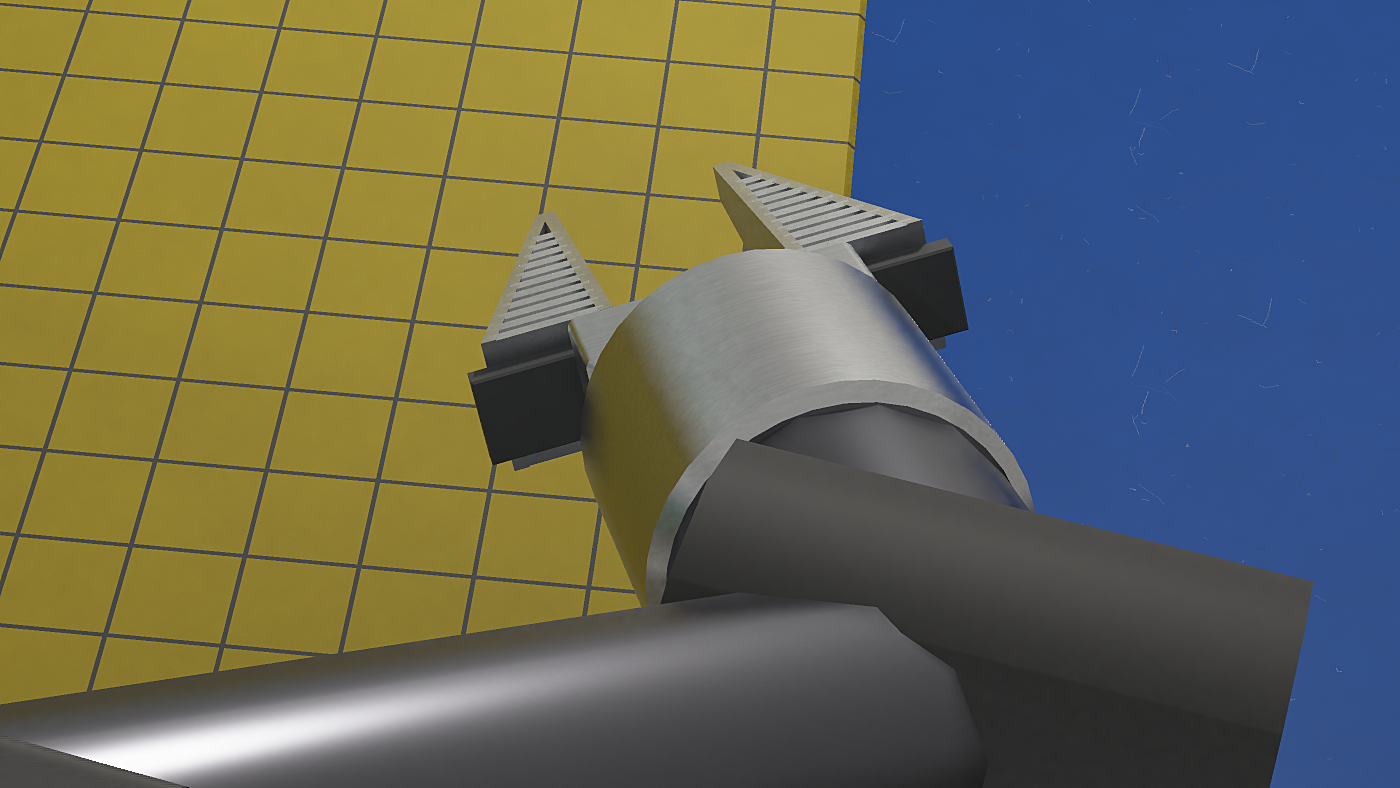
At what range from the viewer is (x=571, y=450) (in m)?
0.647

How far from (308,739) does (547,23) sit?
54.0cm

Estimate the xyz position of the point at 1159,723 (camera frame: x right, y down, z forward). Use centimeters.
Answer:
(6.6, 4.7, 44.0)

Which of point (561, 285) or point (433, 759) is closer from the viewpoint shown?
point (433, 759)

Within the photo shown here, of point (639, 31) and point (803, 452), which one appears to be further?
point (639, 31)

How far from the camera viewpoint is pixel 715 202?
0.847 m

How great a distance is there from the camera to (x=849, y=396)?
0.533 m

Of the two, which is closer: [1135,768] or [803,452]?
[1135,768]

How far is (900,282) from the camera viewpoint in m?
0.641

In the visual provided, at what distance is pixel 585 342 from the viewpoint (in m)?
0.612

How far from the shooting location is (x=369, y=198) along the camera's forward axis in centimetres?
84.3

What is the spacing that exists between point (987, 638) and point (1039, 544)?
0.076 ft

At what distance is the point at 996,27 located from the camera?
6.619ft

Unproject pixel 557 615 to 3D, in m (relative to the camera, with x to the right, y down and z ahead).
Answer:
(-0.035, 0.054, 0.745)

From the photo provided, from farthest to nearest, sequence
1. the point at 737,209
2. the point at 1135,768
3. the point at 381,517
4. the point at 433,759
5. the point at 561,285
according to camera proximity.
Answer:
1. the point at 381,517
2. the point at 737,209
3. the point at 561,285
4. the point at 1135,768
5. the point at 433,759

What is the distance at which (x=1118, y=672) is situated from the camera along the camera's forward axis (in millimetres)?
444

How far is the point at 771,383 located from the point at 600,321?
0.088 m

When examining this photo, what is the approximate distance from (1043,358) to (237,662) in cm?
112.7

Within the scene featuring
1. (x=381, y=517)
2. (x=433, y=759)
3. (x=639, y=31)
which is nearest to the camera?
(x=433, y=759)

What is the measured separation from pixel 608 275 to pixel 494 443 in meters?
0.195

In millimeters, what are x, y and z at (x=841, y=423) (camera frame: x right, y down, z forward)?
(24, 5, 528)

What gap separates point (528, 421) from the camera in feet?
2.086

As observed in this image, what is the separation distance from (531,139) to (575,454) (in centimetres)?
12.0
